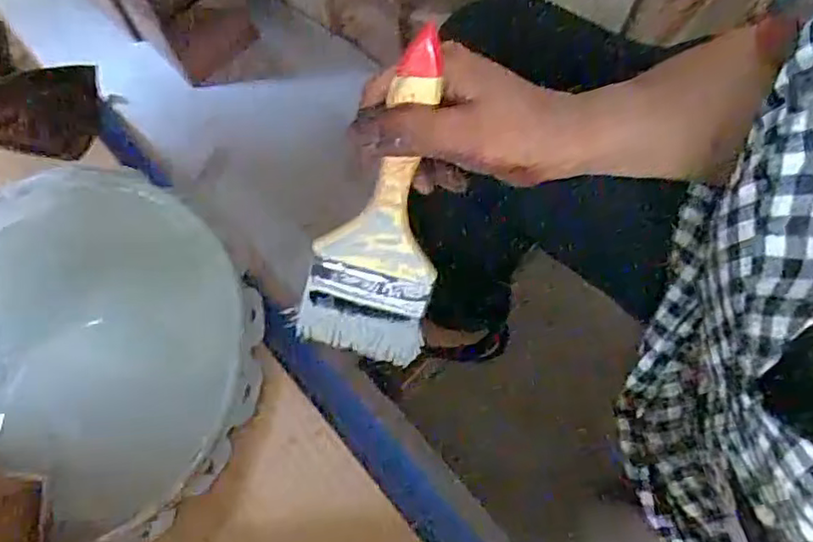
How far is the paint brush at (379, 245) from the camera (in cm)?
35.5
